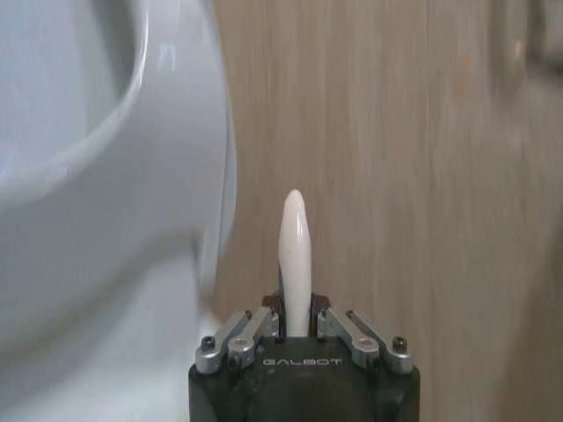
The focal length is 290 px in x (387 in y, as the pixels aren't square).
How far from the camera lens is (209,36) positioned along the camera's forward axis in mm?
271

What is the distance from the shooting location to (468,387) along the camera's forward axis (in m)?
0.37

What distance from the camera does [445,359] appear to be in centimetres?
38.0

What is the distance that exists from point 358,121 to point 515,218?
223mm

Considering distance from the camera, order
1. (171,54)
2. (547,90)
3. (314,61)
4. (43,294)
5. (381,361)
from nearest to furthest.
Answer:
(381,361), (43,294), (171,54), (547,90), (314,61)

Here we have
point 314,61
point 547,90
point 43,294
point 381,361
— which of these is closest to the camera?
point 381,361

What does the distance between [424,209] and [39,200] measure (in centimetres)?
40.6

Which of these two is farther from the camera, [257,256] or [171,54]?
[257,256]

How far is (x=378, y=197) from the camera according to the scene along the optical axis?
421 mm

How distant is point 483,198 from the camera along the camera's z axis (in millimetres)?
360

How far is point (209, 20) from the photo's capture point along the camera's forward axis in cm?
28.0

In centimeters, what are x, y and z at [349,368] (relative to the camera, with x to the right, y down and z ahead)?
(2.8, 4.7, 11.9)

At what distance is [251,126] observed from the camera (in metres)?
0.53

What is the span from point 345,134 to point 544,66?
244 mm

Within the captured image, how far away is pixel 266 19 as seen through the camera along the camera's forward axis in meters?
0.52

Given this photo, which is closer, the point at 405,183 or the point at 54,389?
the point at 54,389

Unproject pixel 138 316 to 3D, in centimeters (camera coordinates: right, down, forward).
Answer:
(-11.7, 6.0, 23.0)

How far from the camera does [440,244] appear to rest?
38.3 centimetres

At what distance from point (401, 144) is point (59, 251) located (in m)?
0.40

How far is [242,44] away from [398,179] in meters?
0.34

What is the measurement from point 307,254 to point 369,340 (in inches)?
2.57

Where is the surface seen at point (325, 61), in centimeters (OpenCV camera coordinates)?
(6.8, -18.9, 46.2)
